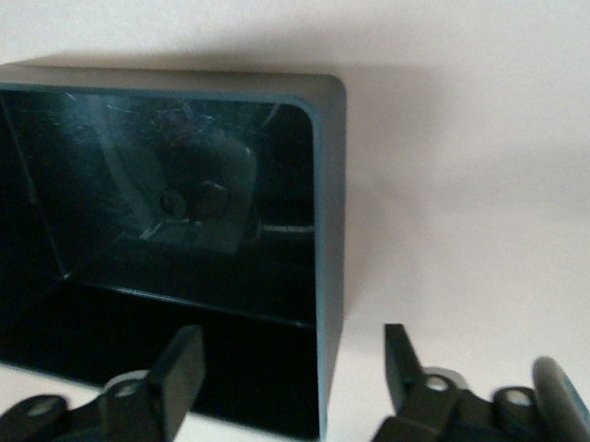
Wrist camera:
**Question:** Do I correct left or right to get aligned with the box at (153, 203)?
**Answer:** left

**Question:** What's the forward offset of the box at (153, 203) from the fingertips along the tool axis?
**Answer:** 7 inches

